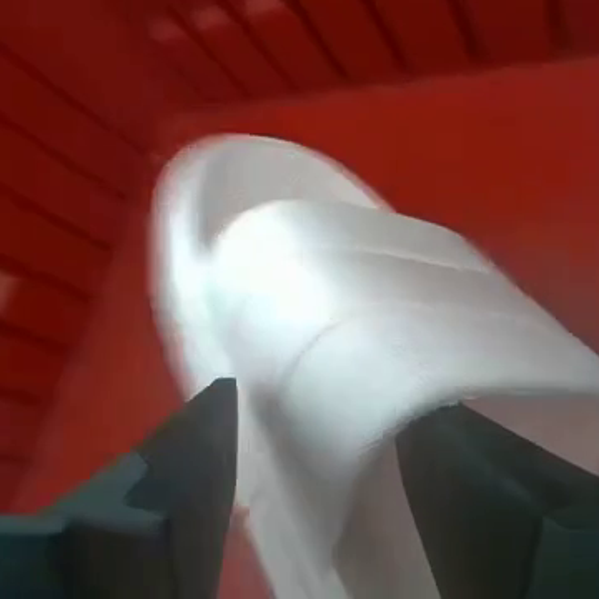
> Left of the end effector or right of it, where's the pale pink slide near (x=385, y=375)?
right
